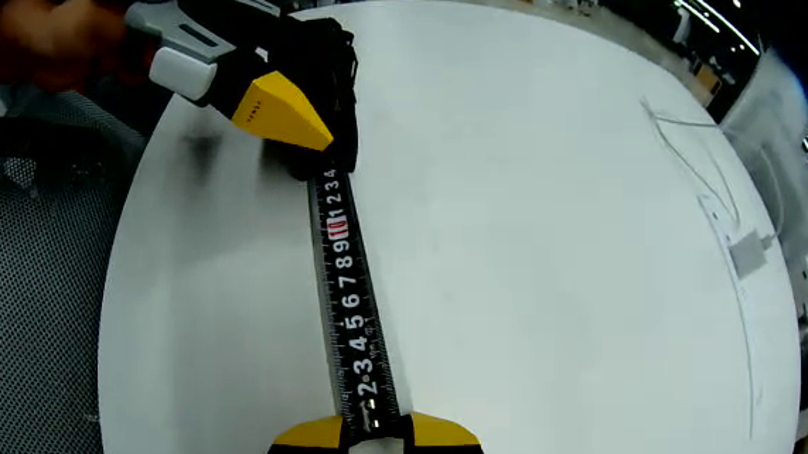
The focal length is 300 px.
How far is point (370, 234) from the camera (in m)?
0.153
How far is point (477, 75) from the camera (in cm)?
20.6
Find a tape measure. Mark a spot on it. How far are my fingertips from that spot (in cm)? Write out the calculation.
Where the fingertips would meet: at (386, 402), depth ≈ 12.5 cm
Tape measure: at (360, 359), depth ≈ 11.2 cm
Ahead = object depth - fingertip depth = 11.2 - 12.5 = -1.3 cm
Right of the fingertips ≈ -1.1 cm
Down from the fingertips ≈ -2.5 cm
Distance = sqrt(ahead^2 + right^2 + down^2) = sqrt((-1.3)^2 + (-1.1)^2 + (-2.5)^2) = 3.0 cm
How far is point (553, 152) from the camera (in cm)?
17.3
